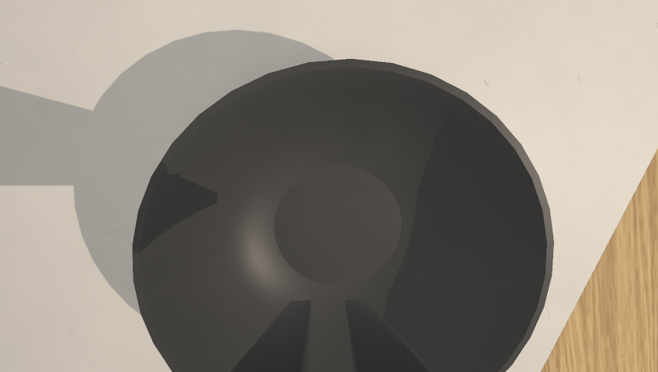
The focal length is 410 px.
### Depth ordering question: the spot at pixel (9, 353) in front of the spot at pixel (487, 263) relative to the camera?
No

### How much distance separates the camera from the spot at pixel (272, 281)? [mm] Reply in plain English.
About 237 mm from the camera.

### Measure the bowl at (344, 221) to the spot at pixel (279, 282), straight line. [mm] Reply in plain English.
Estimated: 52 mm.

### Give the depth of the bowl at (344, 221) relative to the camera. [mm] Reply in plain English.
The bowl at (344, 221) sits about 233 mm away.

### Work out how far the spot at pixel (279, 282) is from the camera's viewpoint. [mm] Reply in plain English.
The camera is 238 mm from the spot at pixel (279, 282).

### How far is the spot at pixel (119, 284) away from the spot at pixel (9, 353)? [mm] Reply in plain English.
About 84 mm.

